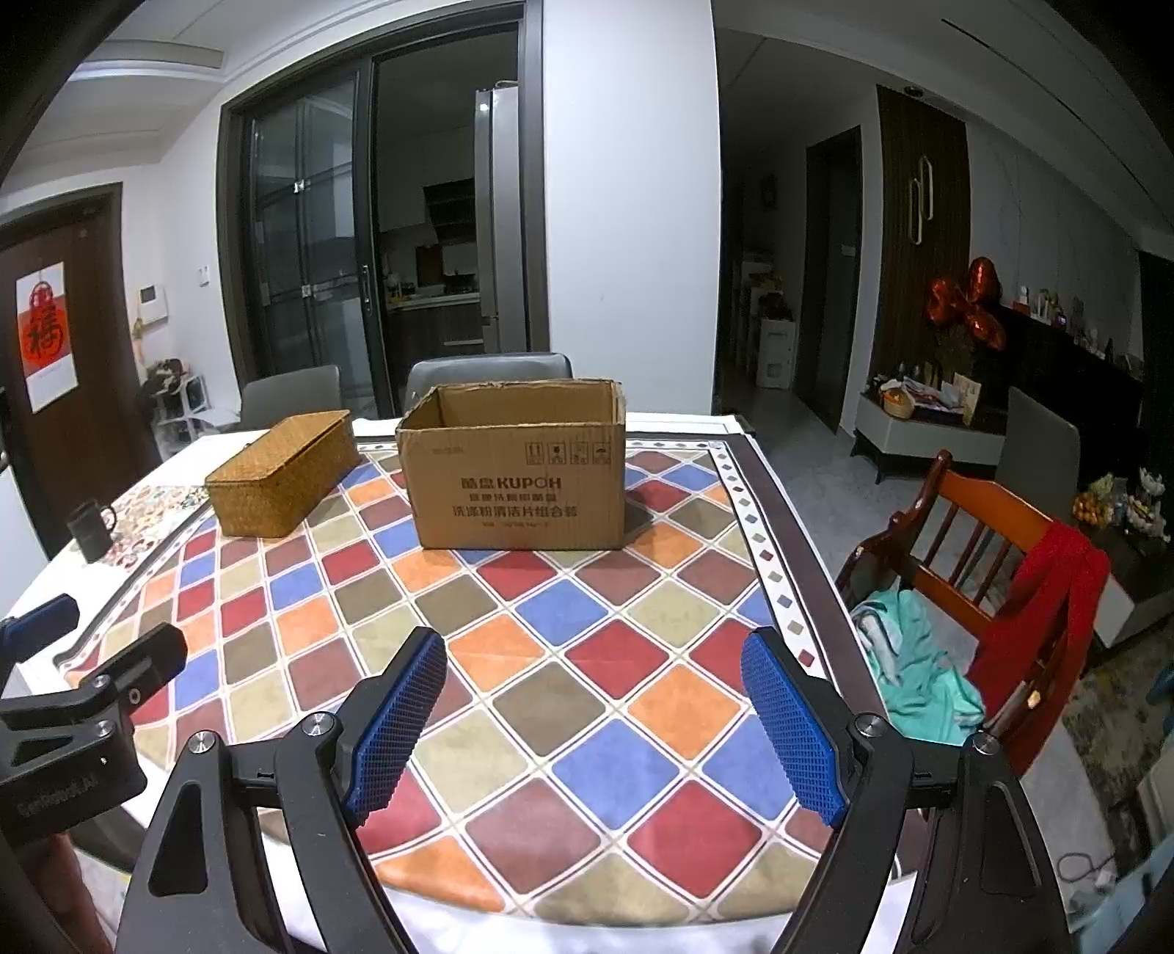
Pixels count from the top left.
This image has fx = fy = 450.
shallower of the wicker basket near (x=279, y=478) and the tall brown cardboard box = tall brown cardboard box
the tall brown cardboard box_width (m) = 0.227
